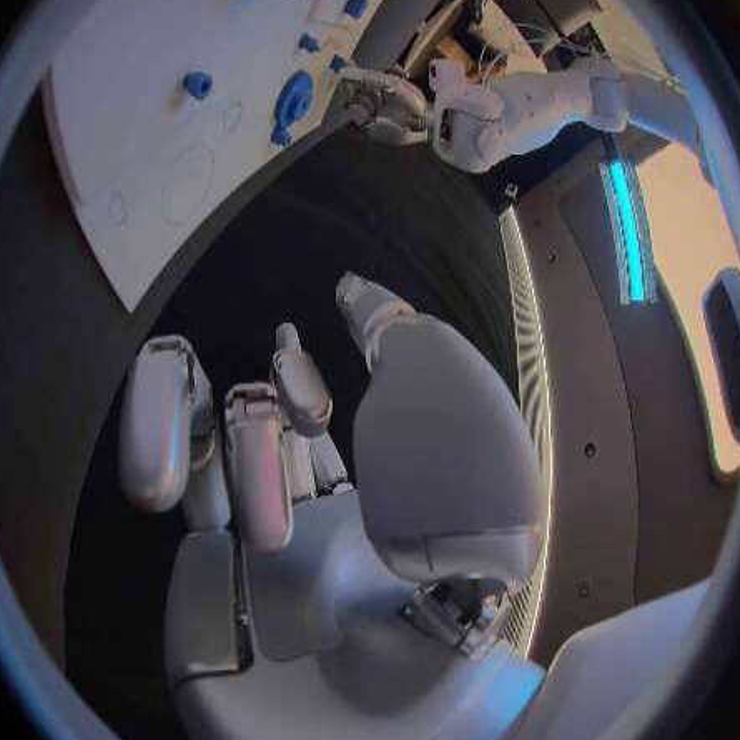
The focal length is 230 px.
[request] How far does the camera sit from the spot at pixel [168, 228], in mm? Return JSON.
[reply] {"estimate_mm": 131}
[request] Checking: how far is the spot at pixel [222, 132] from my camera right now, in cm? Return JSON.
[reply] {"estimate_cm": 12.1}
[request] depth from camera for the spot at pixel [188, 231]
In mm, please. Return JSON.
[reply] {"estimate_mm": 165}
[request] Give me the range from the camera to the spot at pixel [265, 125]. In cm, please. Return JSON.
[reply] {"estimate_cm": 17.2}
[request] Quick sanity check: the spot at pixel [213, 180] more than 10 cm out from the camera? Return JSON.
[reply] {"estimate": true}
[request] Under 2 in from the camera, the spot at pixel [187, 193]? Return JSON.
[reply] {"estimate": false}
